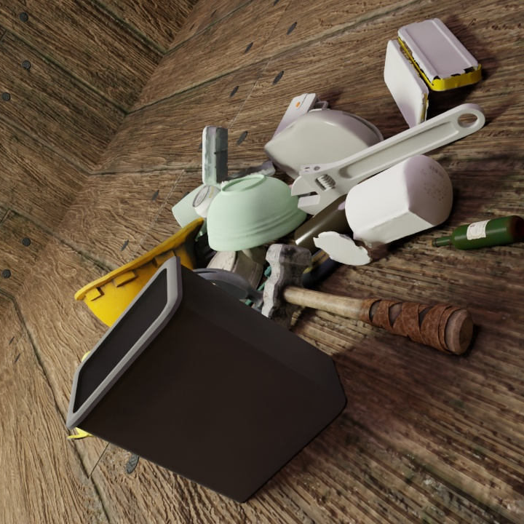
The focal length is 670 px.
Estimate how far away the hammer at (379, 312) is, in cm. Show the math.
Edge pixels: (263, 289), (472, 321)
Real size across the view: about 22.7 cm
Size in pixels = sqrt((472 - 263)^2 + (321 - 289)^2) = 211 px
Distance from the camera = focal length * real size / size in pixels = 670 * 22.7 / 211 = 72.1 cm
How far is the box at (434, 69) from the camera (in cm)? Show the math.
Edge pixels: (390, 93), (460, 42)
Real size across the view: about 11.5 cm
Size in pixels = sqrt((460 - 390)^2 + (93 - 42)^2) = 87 px
Distance from the camera = focal length * real size / size in pixels = 670 * 11.5 / 87 = 88.6 cm
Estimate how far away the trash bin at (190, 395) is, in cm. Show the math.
Edge pixels: (107, 331), (297, 453)
Real size across the view: about 23.8 cm
Size in pixels = sqrt((297 - 107)^2 + (453 - 331)^2) = 226 px
Distance from the camera = focal length * real size / size in pixels = 670 * 23.8 / 226 = 70.6 cm
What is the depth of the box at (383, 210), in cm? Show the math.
Edge pixels: (318, 247), (448, 176)
Real size across the view: about 16.7 cm
Size in pixels = sqrt((448 - 318)^2 + (247 - 176)^2) = 148 px
Distance from the camera = focal length * real size / size in pixels = 670 * 16.7 / 148 = 75.6 cm
